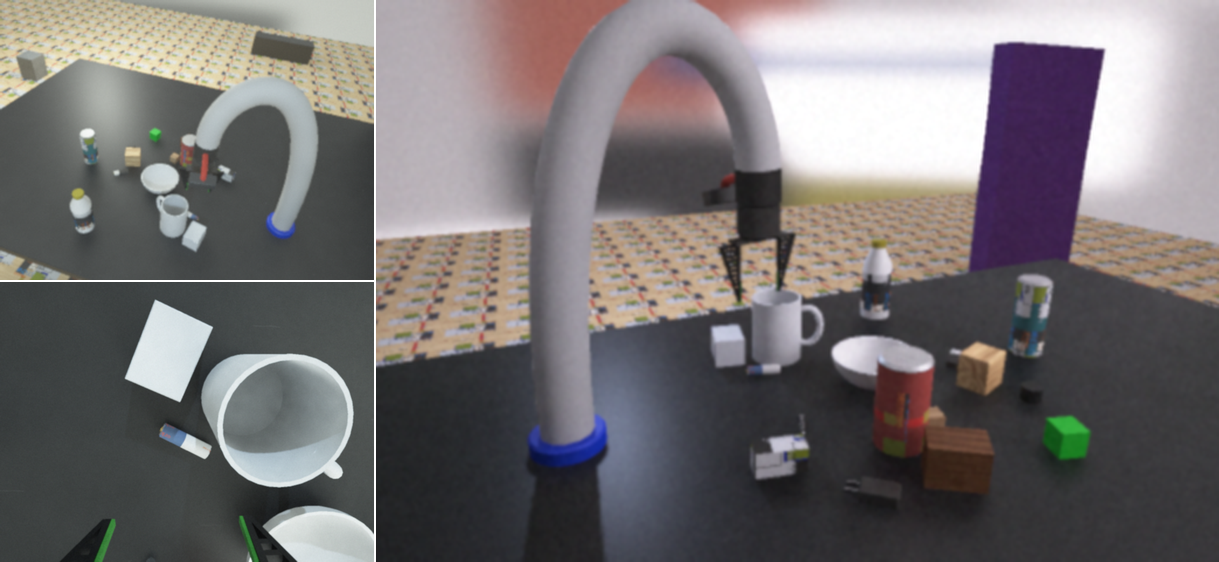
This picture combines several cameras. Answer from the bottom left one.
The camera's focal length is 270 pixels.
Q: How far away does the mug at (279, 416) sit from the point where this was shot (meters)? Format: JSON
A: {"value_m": 0.255}
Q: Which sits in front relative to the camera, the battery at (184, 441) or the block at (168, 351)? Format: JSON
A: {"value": "block"}
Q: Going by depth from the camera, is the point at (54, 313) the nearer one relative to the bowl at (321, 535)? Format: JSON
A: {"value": true}
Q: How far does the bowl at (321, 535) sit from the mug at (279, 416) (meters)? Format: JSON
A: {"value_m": 0.148}
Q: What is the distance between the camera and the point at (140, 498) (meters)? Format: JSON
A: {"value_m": 0.281}
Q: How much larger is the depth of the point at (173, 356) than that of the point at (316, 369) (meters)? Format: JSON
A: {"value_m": 0.042}
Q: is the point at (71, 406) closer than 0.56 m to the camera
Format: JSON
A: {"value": true}
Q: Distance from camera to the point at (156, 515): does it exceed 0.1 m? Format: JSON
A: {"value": true}
